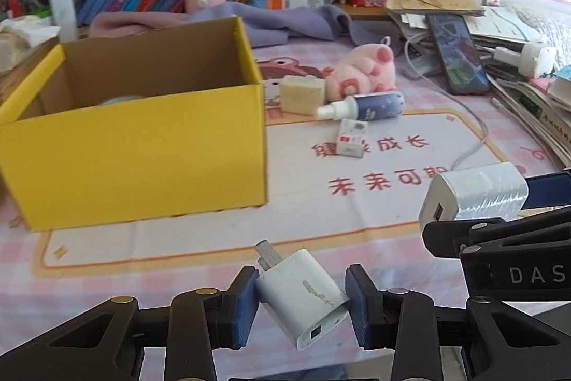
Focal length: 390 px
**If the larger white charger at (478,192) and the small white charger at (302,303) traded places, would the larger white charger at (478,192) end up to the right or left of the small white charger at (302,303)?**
left

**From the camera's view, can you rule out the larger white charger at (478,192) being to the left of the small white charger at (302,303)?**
yes

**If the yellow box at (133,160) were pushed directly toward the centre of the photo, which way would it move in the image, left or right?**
right

